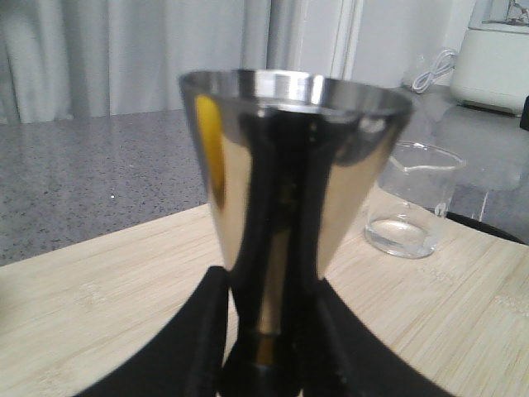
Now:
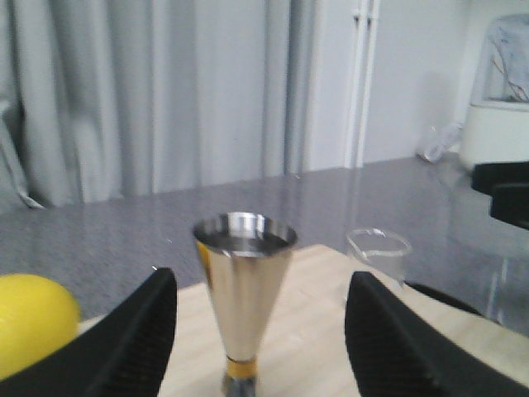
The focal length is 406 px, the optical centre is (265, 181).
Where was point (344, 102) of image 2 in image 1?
[332, 19]
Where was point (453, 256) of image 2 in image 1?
[469, 185]
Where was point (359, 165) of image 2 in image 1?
hidden
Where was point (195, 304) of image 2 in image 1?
[167, 239]
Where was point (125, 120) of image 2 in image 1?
[69, 18]
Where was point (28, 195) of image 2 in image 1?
out of view
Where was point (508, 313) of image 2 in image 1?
out of view
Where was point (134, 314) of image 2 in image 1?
on the gripper
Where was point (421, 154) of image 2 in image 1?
[409, 84]
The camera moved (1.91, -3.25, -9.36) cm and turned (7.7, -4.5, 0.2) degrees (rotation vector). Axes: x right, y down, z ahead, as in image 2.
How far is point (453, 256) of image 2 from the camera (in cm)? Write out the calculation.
In image 1: (469, 185)
Lens distortion: small
Corrected for the turn = (469, 185) rotated by (-7.7, 4.5, -0.2) degrees = (513, 241)
Shift in x = 513 - 453 = 60 px
Pixels from centre = 513 - 265 = 248 px
Depth = (focal length * move right - pixels from centre * move ahead) / shift = (406 * 1.91 - 248 * (-9.36)) / 60 = (775.46 - (-2321.28)) / 60 = 3096.74 / 60 = 51.6 cm
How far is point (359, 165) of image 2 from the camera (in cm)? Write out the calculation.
In image 1: hidden, so can't triangulate
Depth by eye ~ 102.3 cm
